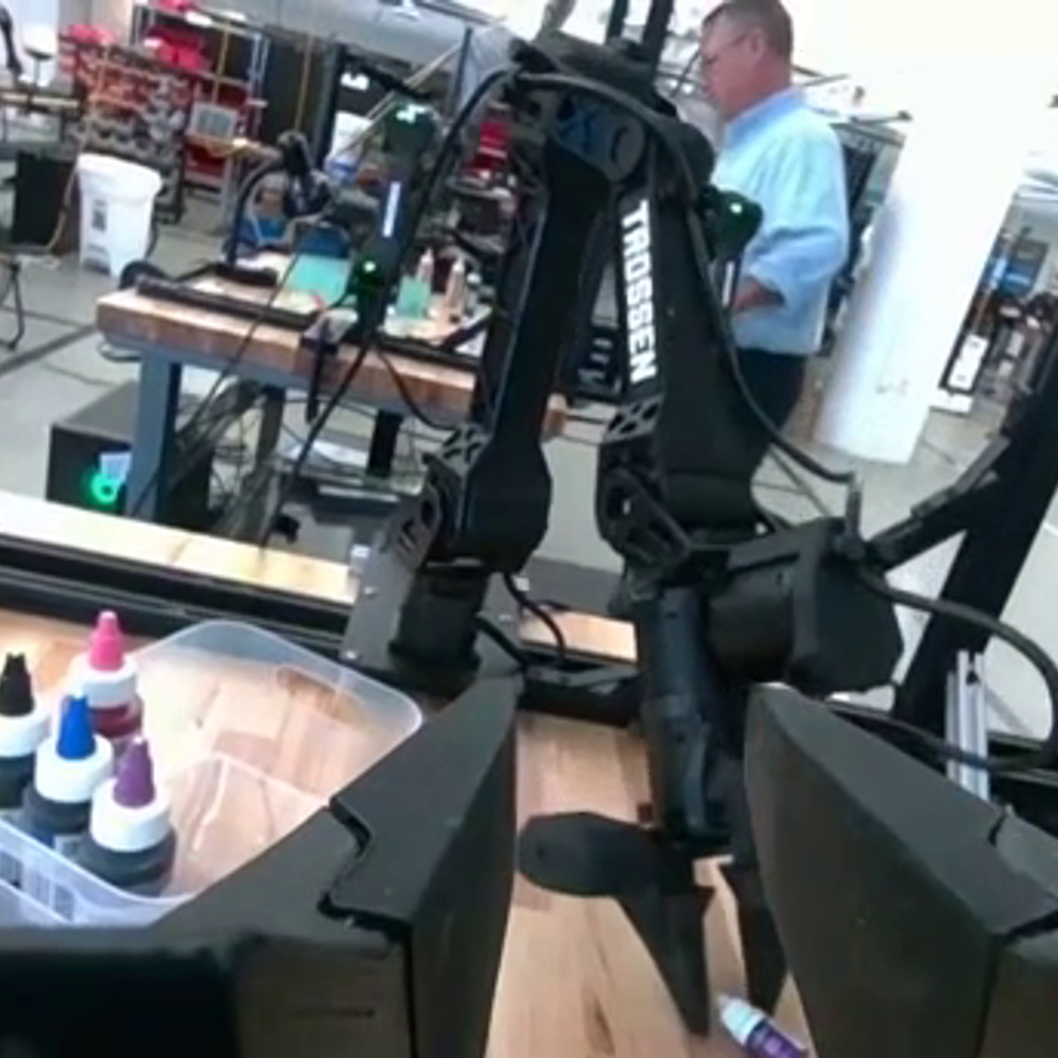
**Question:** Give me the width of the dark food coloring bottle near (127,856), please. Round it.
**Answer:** 3 cm

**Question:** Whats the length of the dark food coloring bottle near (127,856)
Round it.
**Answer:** 4 cm

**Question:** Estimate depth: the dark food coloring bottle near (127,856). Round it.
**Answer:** 36 cm

